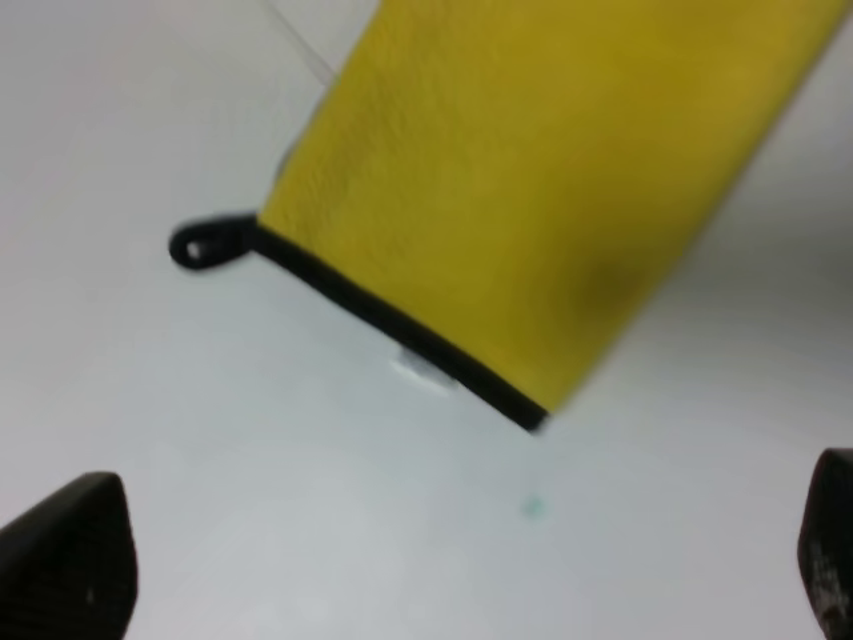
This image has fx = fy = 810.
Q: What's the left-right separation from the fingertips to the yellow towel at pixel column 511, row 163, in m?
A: 0.024 m to the right or so.
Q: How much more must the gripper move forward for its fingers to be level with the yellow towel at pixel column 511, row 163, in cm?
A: About 17.6 cm, forward only.
